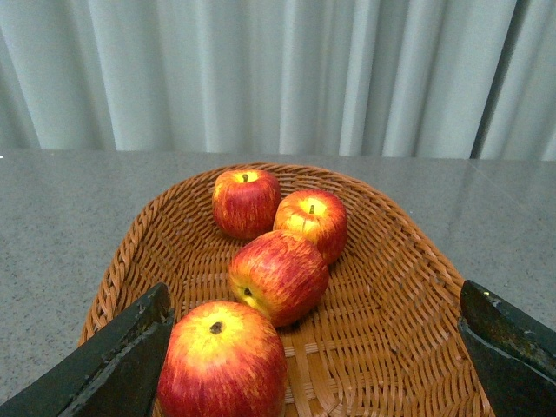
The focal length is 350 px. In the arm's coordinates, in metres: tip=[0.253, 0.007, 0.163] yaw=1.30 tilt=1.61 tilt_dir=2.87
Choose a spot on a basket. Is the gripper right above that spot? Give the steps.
Basket: at (391, 321)
Going straight down, the gripper lands: below the image
Gap right in the image ≈ 0.083 m
Gap up in the image ≈ 0.116 m
Image right, in the arm's axes = (cos(yaw), sin(yaw)) = (cos(1.30), sin(1.30)) = (0.267, 0.964)
Image up, in the arm's axes = (-sin(yaw), cos(yaw)) = (-0.964, 0.267)
Move = gap right × image right + gap up × image up = 0.083 × (0.267, 0.964) + 0.116 × (-0.964, 0.267) = (-0.090, 0.111) m
Goal = tip + move = (0.253, 0.007) + (-0.090, 0.111) = (0.163, 0.118) m
Distance to move = √((-0.090)² + 0.111²) = 0.143 m
Lined up (within 0.02 m)? 0.143 ≥ 0.02, so no
